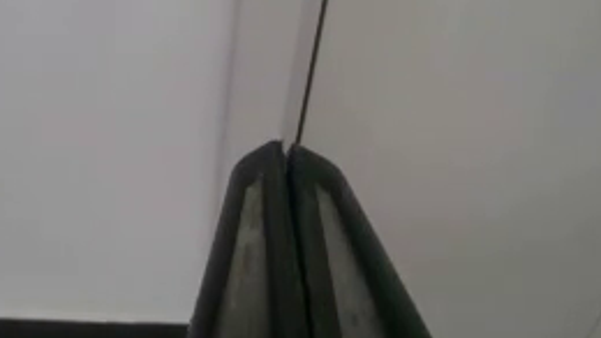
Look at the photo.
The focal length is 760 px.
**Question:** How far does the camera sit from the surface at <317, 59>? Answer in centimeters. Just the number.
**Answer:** 42.3

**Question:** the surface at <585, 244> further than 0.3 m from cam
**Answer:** yes

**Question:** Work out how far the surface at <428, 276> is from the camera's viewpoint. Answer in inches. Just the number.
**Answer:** 21.8

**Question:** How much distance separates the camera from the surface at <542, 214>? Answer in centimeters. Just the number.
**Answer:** 53.2

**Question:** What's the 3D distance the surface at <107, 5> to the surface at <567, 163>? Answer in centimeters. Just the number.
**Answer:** 43.8

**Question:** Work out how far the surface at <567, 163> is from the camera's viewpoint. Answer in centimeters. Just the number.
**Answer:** 50.7

